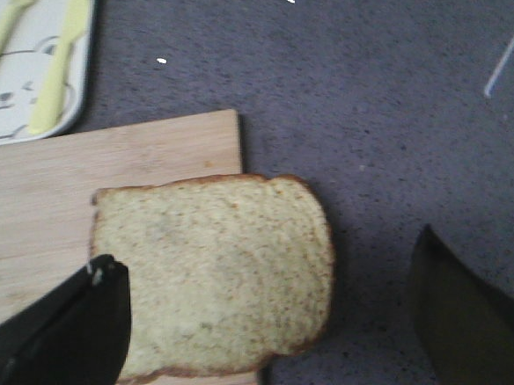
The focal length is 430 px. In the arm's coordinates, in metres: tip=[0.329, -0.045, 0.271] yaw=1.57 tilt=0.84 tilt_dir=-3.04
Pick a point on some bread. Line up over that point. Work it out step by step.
Bread: pixel (227, 255)
Going straight down, the gripper lands at: (296, 334)
Gap right in the image ≈ -0.039 m
Gap up in the image ≈ 0.045 m
Image right, in the arm's axes = (cos(yaw), sin(yaw)) = (cos(1.57), sin(1.57)) = (0.001, 1.000)
Image up, in the arm's axes = (-sin(yaw), cos(yaw)) = (-1.000, 0.001)
Move = gap right × image right + gap up × image up = -0.039 × (0.001, 1.000) + 0.045 × (-1.000, 0.001) = (-0.045, -0.039) m
Target = tip + move = (0.329, -0.045) + (-0.045, -0.039) = (0.284, -0.084) m
Distance to move = √((-0.045)² + (-0.039)²) = 0.060 m
Already lined up (within 0.02 m)? 0.060 ≥ 0.02, so no
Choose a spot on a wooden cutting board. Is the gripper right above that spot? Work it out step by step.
Wooden cutting board: pixel (37, 186)
Going straight down, the gripper lands at: (296, 334)
Gap right in the image ≈ -0.177 m
Gap up in the image ≈ 0.103 m
Image right, in the arm's axes = (cos(yaw), sin(yaw)) = (cos(1.57), sin(1.57)) = (0.001, 1.000)
Image up, in the arm's axes = (-sin(yaw), cos(yaw)) = (-1.000, 0.001)
Move = gap right × image right + gap up × image up = -0.177 × (0.001, 1.000) + 0.103 × (-1.000, 0.001) = (-0.103, -0.177) m
Target = tip + move = (0.329, -0.045) + (-0.103, -0.177) = (0.226, -0.222) m
Distance to move = √((-0.103)² + (-0.177)²) = 0.205 m
Lined up (within 0.02 m)? 0.205 ≥ 0.02, so no
